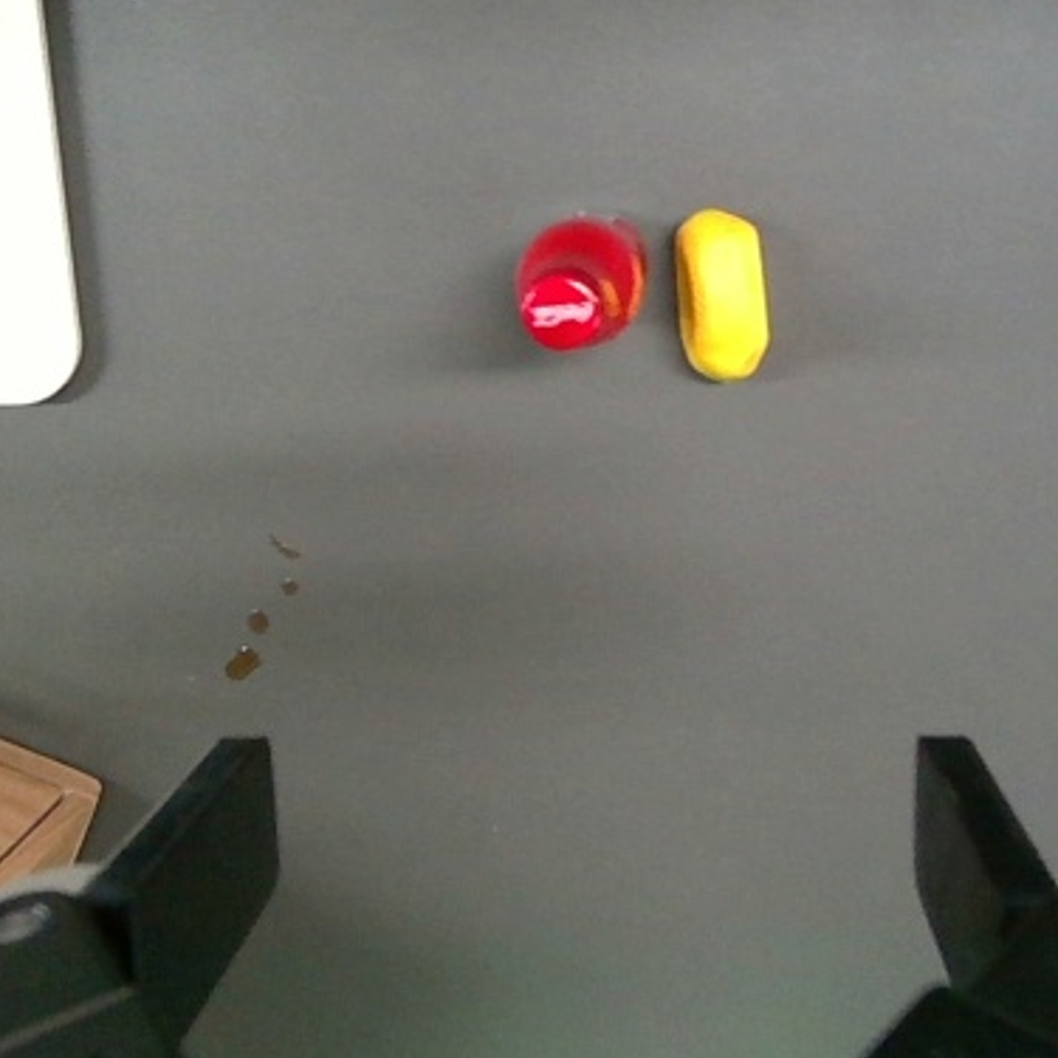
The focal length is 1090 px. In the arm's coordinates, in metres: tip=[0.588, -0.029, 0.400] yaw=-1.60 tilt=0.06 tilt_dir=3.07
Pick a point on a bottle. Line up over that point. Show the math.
Bottle: pixel (576, 283)
Going straight down, the gripper lands at: (637, 337)
Gap right in the image ≈ -0.016 m
Gap up in the image ≈ 0.046 m
Image right, in the arm's axes = (cos(yaw), sin(yaw)) = (cos(-1.60), sin(-1.60)) = (-0.029, -1.000)
Image up, in the arm's axes = (-sin(yaw), cos(yaw)) = (1.000, -0.029)
Move = gap right × image right + gap up × image up = -0.016 × (-0.029, -1.000) + 0.046 × (1.000, -0.029) = (0.046, 0.015) m
Target = tip + move = (0.588, -0.029) + (0.046, 0.015) = (0.634, -0.014) m
Distance to move = √(0.046² + 0.015²) = 0.048 m
Lined up before moving (within 0.02 m)? 0.048 ≥ 0.02, so no
